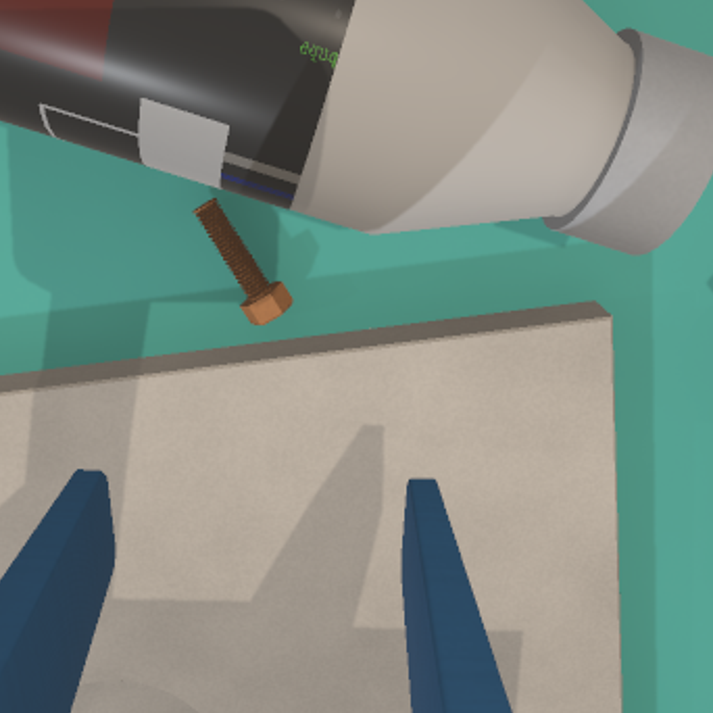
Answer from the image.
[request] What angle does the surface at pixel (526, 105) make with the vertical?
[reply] 67 degrees.
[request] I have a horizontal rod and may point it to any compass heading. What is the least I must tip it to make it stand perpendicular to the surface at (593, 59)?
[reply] 50 degrees.
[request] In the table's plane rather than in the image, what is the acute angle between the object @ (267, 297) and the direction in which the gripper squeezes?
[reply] 58 degrees.
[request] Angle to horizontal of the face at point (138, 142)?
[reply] 54 degrees.
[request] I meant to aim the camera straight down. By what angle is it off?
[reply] 20 degrees.
